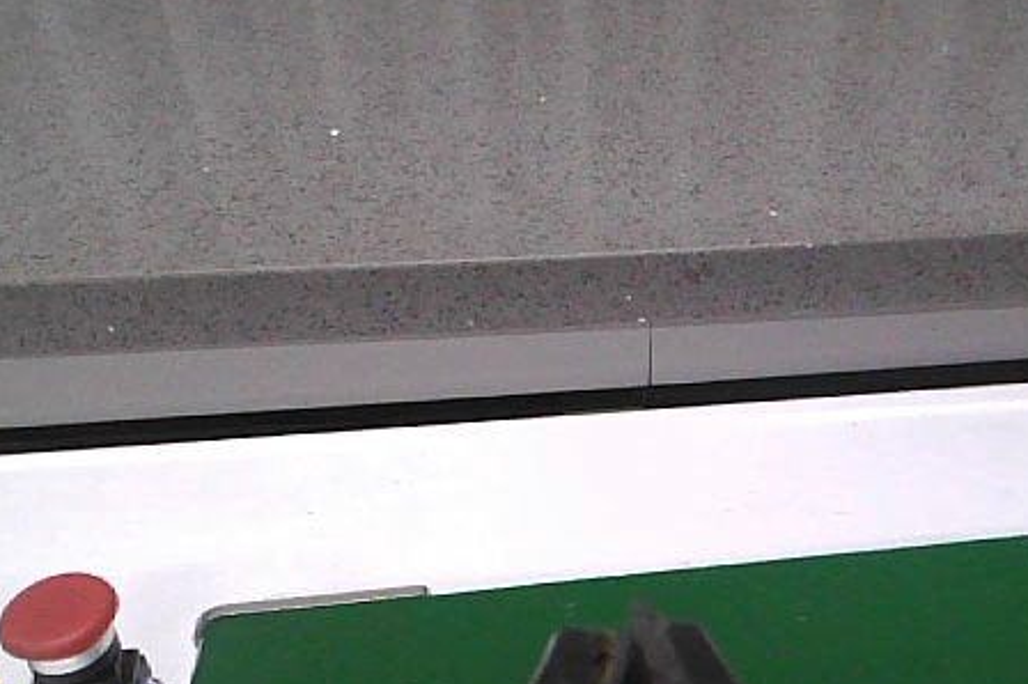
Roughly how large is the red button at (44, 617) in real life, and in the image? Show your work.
Actual size ≈ 3.8 cm
Endpoints: (1, 617), (113, 617)
Apparent size = 113 - 1 = 112 px
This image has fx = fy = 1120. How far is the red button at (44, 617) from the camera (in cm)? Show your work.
Distance from the camera = focal length * actual size / apparent size = 1120 * 3.8 / 112 = 38.0 cm
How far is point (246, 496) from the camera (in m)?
0.543
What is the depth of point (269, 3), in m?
0.804
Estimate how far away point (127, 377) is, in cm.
55.8
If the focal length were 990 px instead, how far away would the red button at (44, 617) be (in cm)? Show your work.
Distance from the camera = focal length * actual size / apparent size = 990 * 3.8 / 112 = 33.6 cm
